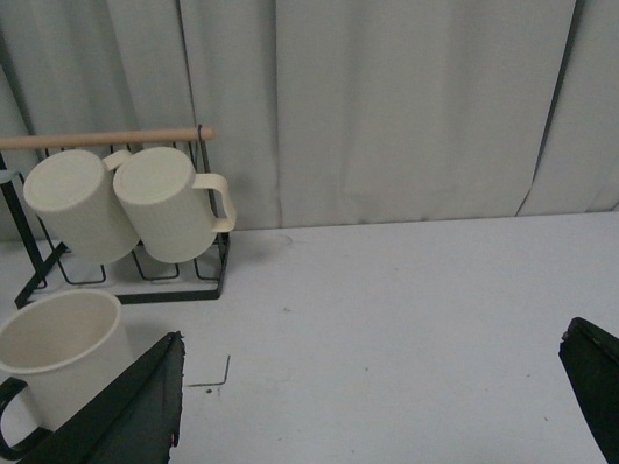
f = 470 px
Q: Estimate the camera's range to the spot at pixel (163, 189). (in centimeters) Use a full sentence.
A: The camera is separated from the spot at pixel (163, 189) by 42.4 centimeters.
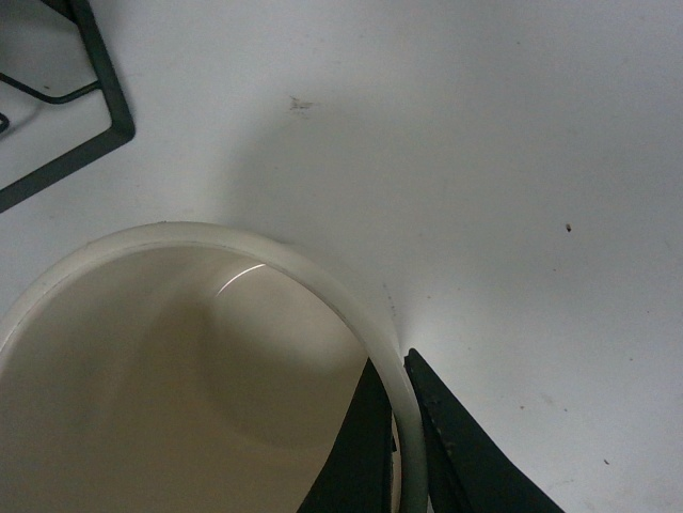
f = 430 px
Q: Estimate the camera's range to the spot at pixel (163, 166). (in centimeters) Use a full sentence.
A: The camera is separated from the spot at pixel (163, 166) by 19.4 centimeters.
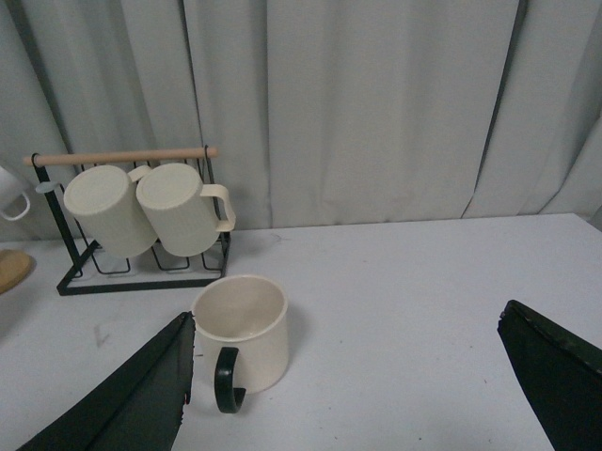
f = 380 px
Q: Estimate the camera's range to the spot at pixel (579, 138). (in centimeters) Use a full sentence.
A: The camera is separated from the spot at pixel (579, 138) by 57.2 centimeters.
